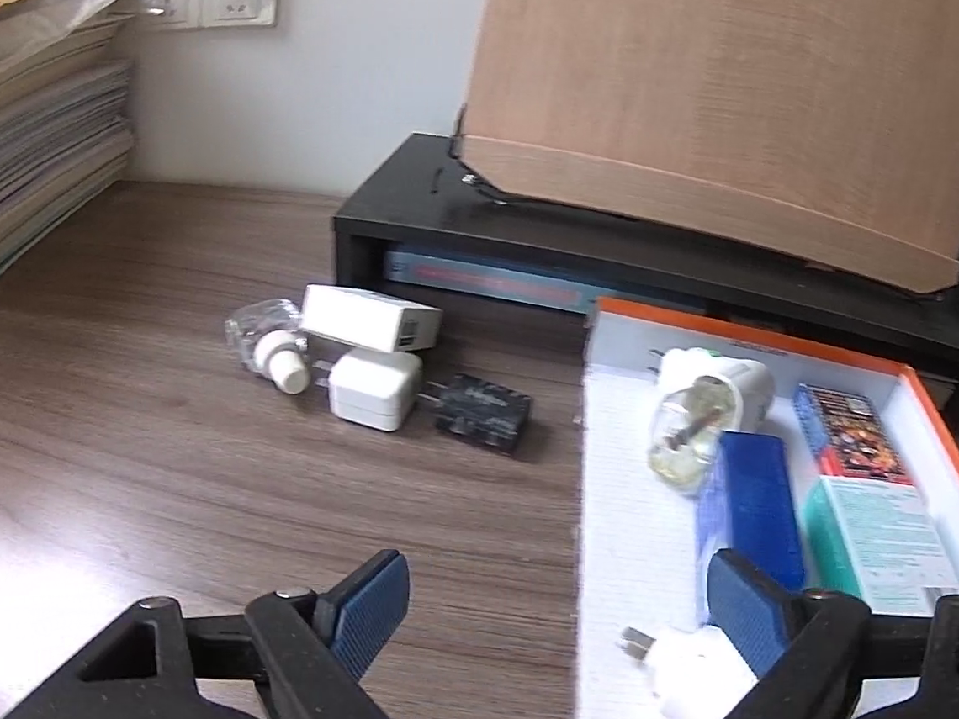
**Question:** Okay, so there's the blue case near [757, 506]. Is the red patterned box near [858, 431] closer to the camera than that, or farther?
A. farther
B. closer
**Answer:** A. farther

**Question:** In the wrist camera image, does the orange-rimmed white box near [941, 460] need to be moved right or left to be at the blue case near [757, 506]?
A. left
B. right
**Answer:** A. left

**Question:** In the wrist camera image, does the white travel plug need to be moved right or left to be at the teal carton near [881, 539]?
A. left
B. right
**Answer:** B. right

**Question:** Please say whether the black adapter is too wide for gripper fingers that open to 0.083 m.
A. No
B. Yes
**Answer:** A. No

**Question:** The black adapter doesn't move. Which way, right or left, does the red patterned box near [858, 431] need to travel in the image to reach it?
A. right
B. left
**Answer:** B. left

